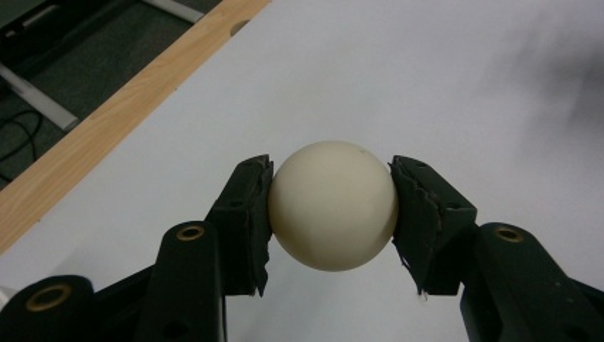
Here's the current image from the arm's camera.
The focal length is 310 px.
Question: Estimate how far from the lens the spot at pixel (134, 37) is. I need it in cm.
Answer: 152 cm

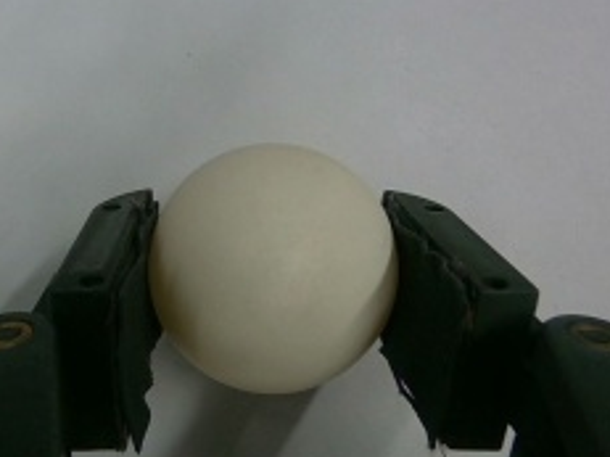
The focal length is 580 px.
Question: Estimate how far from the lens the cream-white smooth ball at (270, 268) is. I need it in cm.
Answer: 7 cm

